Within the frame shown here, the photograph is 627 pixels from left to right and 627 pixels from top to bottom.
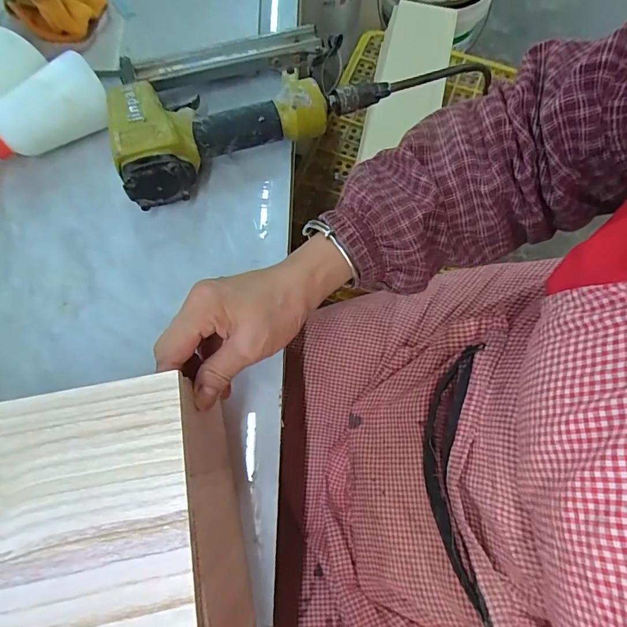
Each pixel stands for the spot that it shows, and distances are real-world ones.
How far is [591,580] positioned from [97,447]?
23.3 cm

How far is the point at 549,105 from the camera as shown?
23.7cm

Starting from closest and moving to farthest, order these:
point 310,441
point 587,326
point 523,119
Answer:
point 587,326
point 523,119
point 310,441

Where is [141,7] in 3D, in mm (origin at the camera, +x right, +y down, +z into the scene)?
(-193, -342, 472)

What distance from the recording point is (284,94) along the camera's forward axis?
383 mm

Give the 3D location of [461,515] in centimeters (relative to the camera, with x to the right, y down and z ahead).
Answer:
(10.8, 14.8, 30.9)

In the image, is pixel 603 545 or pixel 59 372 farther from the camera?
pixel 59 372

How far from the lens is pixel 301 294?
273 millimetres

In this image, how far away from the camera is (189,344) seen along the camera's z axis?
25.9cm

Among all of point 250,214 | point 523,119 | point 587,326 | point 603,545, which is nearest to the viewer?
point 603,545

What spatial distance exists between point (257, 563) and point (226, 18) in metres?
0.54

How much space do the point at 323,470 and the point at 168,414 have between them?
259 millimetres

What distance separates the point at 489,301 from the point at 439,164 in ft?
0.59

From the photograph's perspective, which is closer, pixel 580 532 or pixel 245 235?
pixel 580 532

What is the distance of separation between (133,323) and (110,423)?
0.15 meters

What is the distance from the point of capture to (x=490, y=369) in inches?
12.79

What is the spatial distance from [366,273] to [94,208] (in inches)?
10.97

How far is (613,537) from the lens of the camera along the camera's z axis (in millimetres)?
160

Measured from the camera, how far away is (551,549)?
7.63 inches

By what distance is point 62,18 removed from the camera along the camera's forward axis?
16.83 inches

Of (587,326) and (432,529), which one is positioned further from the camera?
(432,529)

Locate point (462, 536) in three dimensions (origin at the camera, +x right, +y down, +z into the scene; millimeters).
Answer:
(111, 165, 313)

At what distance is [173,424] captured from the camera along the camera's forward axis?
226 millimetres
